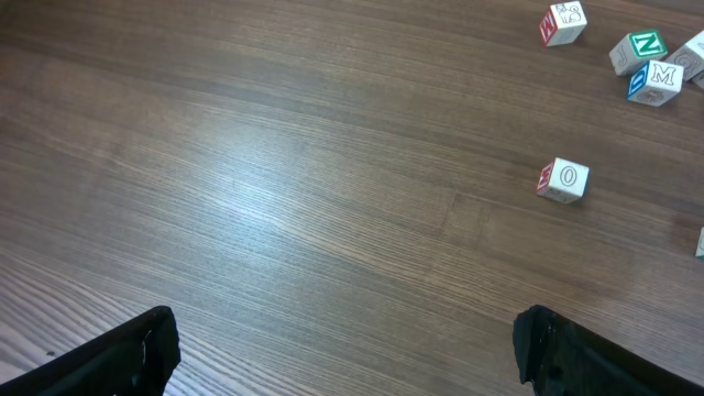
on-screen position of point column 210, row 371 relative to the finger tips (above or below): Below.
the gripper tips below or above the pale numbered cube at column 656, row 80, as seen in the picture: Below.
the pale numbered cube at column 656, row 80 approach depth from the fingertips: 30cm.
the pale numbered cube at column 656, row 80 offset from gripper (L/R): Right: 30cm.
